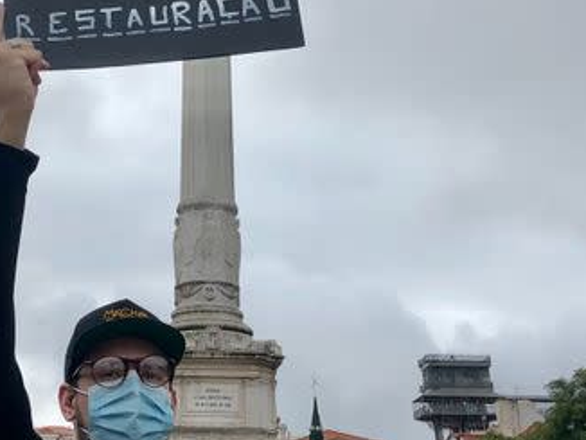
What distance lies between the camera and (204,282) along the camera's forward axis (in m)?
28.5

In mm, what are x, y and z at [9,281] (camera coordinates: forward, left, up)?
(2527, 643, -140)

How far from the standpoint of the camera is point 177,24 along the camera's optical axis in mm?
4748

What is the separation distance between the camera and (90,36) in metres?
4.62

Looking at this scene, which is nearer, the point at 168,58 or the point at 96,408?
the point at 96,408

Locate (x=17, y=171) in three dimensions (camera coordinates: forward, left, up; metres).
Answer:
(2.58, 0.64, 0.11)

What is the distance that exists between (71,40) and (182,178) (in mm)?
25946

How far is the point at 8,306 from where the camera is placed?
2529 millimetres

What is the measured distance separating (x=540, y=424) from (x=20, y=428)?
57536 millimetres

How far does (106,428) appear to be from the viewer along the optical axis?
2.89 meters

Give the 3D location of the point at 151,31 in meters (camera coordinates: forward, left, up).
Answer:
(4.68, 0.59, 0.80)

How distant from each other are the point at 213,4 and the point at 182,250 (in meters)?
24.5

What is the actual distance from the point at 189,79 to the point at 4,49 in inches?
1140

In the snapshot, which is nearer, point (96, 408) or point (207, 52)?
point (96, 408)

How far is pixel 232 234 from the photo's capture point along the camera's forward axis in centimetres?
2960

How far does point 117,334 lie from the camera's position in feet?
9.96

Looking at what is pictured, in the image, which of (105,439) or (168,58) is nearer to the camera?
(105,439)

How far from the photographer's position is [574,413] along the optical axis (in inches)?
2061

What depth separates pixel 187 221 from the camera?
2944cm

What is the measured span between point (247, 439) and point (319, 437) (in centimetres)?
279

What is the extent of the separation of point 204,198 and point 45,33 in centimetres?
2516
